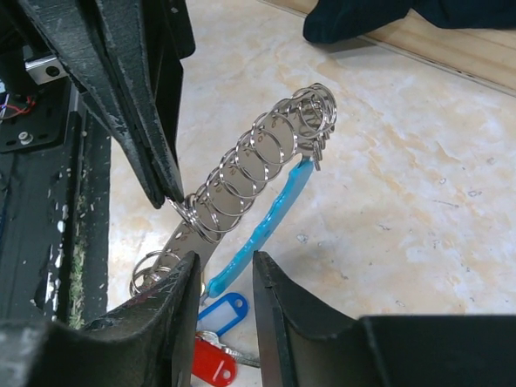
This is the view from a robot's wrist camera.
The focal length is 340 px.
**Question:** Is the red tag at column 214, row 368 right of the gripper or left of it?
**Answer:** Left!

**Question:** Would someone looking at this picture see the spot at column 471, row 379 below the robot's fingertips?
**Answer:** Yes

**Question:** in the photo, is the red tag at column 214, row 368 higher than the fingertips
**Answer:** No

